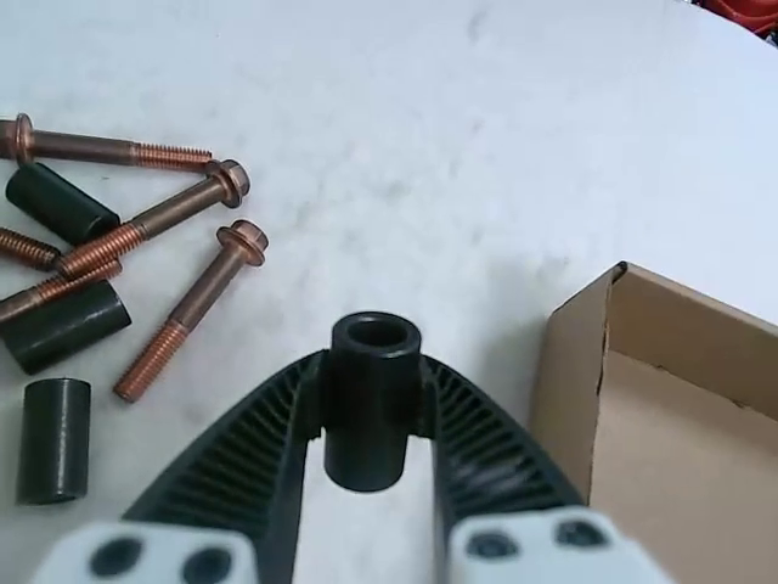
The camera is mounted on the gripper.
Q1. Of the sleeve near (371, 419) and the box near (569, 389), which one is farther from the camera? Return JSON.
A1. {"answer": "box"}

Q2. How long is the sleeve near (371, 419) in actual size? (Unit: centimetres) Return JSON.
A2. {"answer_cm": 4.3}

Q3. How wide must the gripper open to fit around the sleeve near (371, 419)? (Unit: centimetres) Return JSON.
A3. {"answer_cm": 2.2}

